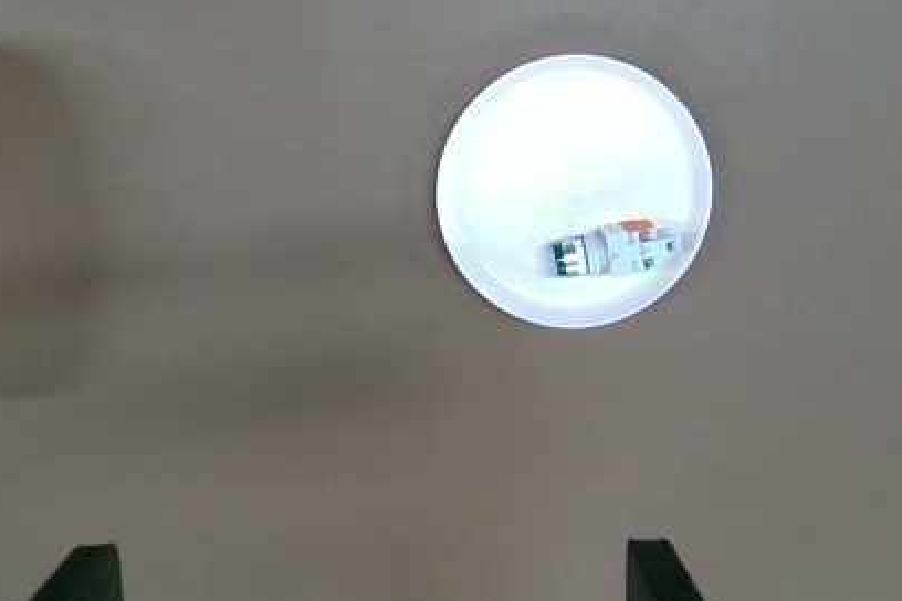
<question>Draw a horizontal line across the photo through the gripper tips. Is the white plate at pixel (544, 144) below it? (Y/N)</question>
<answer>N</answer>
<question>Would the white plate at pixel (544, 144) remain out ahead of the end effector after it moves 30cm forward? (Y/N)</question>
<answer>Y</answer>
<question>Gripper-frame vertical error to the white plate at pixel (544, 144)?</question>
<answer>up: 8.0cm</answer>
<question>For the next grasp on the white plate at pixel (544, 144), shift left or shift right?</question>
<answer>right</answer>
